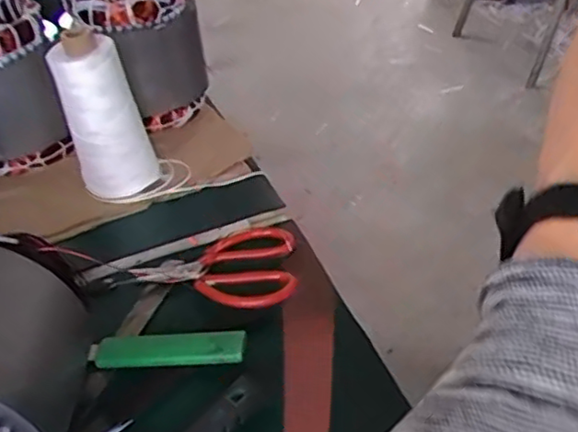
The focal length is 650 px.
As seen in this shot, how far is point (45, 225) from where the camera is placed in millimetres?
635

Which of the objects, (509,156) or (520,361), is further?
(509,156)

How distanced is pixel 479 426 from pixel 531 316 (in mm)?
46

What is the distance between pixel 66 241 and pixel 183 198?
0.397ft

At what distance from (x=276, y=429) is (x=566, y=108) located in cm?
29.3

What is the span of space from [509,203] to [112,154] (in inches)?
18.35

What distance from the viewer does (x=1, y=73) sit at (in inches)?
24.96

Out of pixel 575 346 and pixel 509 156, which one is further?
pixel 509 156

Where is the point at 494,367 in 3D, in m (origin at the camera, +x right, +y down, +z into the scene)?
(0.065, 0.048, 0.202)

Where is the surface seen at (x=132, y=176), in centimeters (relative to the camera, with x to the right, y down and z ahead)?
(-16.0, -4.0, 66.6)

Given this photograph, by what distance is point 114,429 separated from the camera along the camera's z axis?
0.461 meters

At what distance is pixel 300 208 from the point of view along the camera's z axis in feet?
5.880

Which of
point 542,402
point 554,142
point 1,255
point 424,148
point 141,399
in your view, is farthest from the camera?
point 424,148

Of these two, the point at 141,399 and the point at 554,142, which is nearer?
the point at 554,142

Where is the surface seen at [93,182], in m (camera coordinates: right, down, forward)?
(-0.194, -0.033, 0.646)

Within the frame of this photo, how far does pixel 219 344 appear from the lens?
490mm

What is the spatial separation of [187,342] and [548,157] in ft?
1.031

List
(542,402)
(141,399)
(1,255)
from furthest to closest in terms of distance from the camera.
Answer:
(141,399) > (1,255) > (542,402)

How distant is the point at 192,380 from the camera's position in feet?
1.563

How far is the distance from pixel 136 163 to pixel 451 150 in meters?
1.437

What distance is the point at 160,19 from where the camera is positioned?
728mm

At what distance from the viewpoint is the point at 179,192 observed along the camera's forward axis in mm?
672

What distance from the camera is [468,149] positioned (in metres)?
1.951
